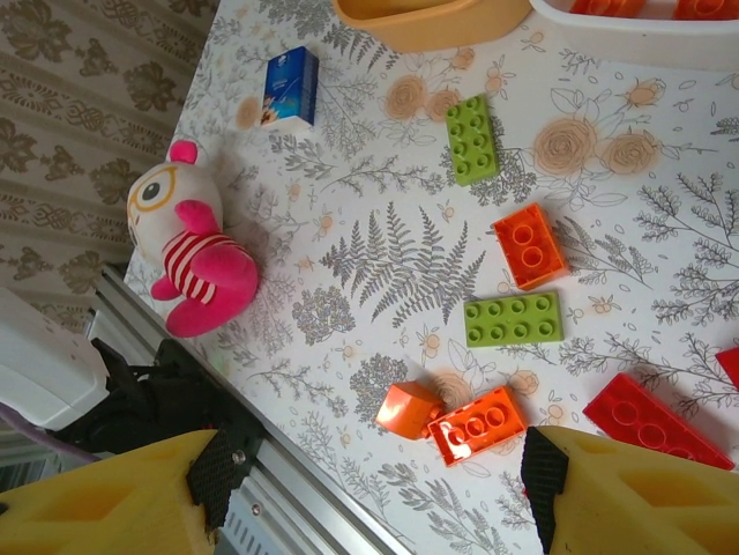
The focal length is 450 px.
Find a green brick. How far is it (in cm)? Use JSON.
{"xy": [524, 318], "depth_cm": 29.5}
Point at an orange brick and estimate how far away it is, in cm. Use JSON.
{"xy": [486, 422], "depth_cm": 30.0}
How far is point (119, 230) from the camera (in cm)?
67.0
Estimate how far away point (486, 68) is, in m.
0.346
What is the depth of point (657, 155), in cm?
27.2
